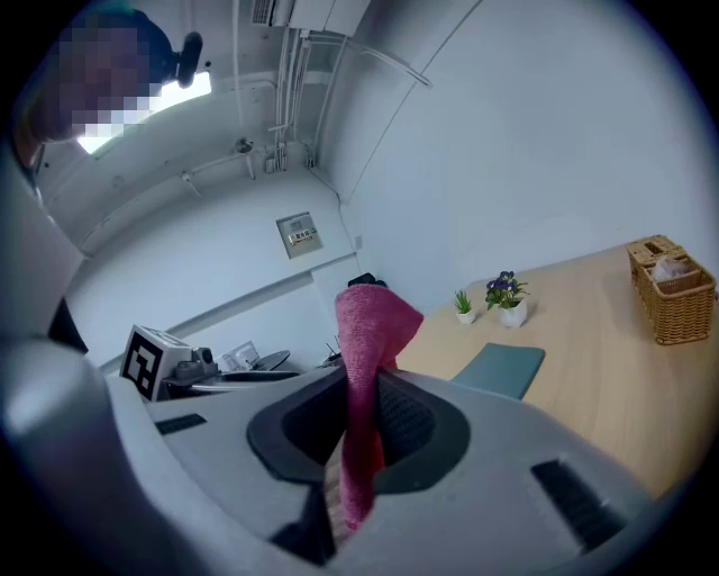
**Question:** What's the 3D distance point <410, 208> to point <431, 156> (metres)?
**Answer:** Roughly 0.46m.

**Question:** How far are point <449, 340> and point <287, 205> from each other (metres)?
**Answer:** Roughly 2.50m.

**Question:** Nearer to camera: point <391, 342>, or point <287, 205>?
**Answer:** Point <391, 342>.

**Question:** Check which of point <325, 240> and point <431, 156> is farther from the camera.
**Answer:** Point <325, 240>.

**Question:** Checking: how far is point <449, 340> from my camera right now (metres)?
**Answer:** Roughly 0.52m.

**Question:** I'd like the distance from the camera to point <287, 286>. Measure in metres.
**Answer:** Roughly 2.09m.

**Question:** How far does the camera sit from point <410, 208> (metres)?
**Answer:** Roughly 1.36m.

